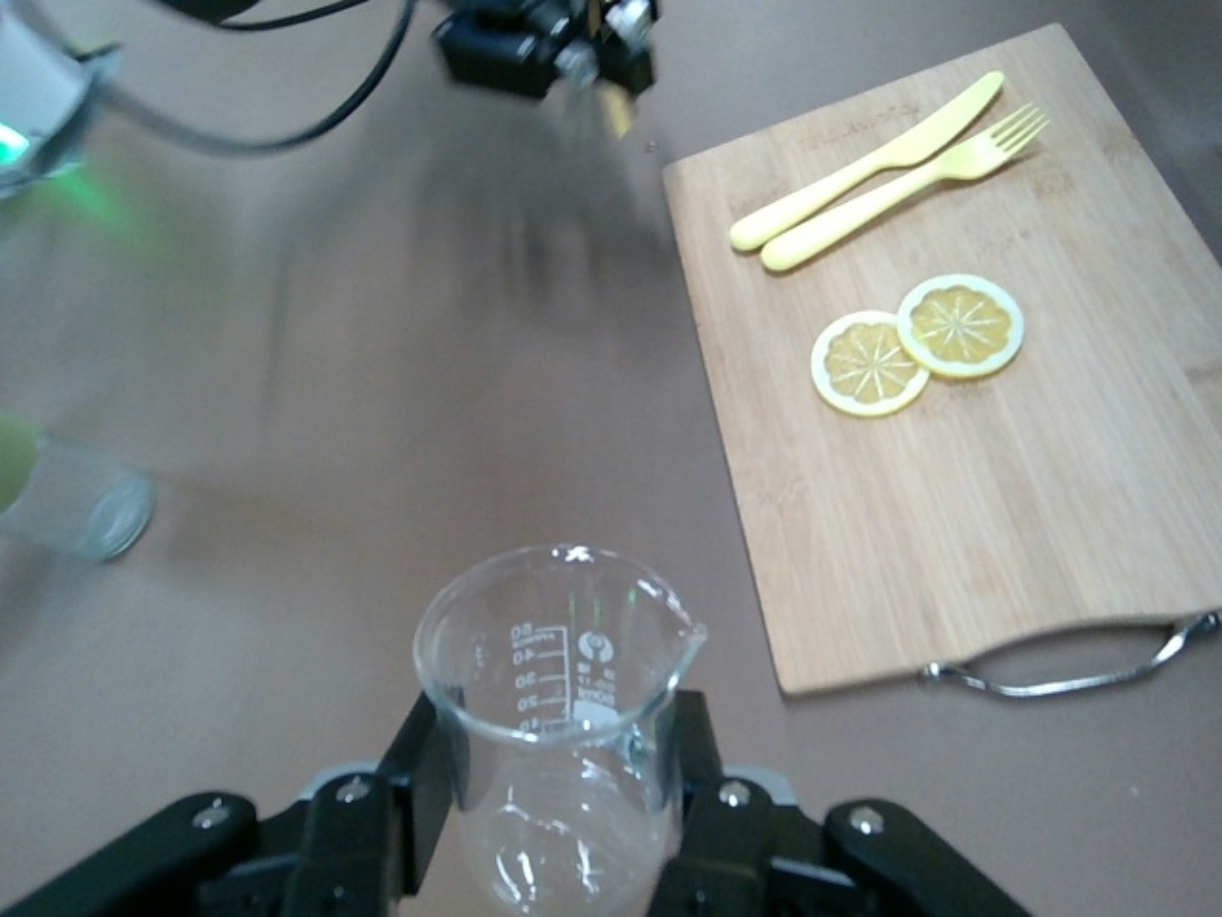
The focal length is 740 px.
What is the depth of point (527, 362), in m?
0.465
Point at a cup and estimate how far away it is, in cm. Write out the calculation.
Pixel: (69, 497)
Edges: (40, 545), (83, 445)
Size in pixels = sqrt((83 - 40)^2 + (545 - 445)^2) = 109 px
True size: about 7.0 cm
Distance from the camera = focal length * true size / size in pixels = 740 * 7.0 / 109 = 47.5 cm
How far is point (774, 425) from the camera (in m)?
0.376
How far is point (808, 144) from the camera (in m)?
0.435
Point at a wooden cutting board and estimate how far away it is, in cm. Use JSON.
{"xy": [1041, 497], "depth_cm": 32.1}
